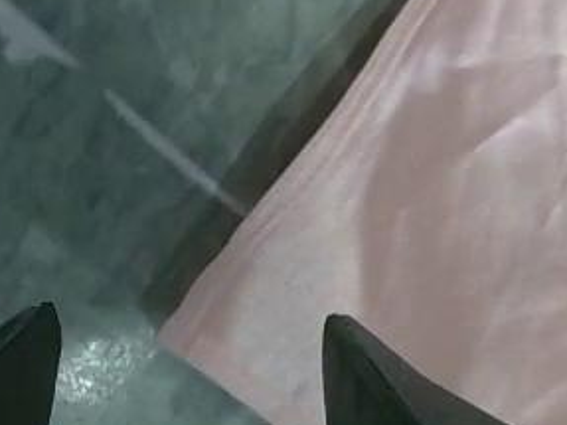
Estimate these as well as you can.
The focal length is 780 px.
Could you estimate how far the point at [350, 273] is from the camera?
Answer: 21.7 cm
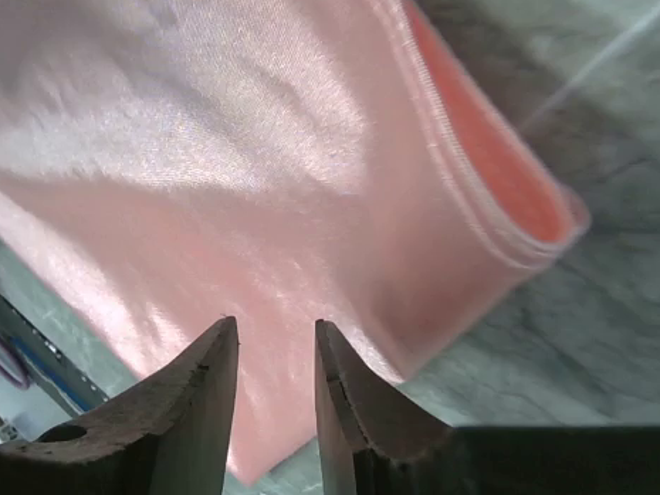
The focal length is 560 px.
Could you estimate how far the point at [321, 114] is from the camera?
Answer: 13.5 cm
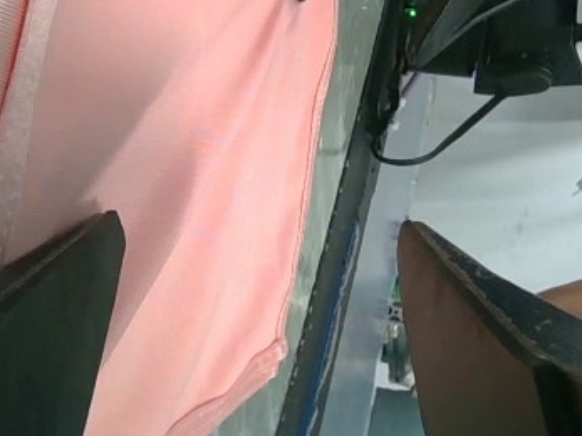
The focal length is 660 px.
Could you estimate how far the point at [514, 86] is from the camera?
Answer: 49.4 cm
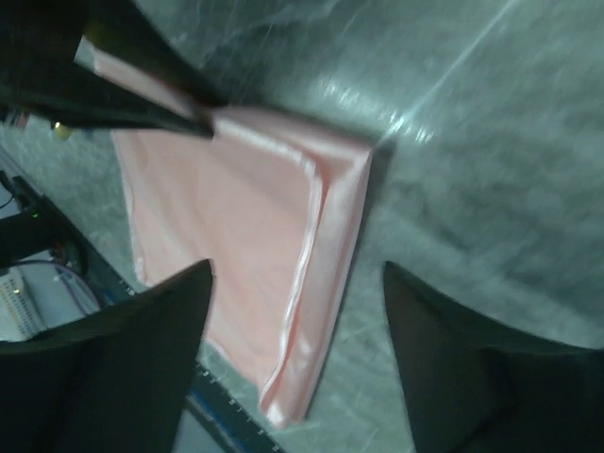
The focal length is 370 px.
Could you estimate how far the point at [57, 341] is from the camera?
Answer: 7.1 cm
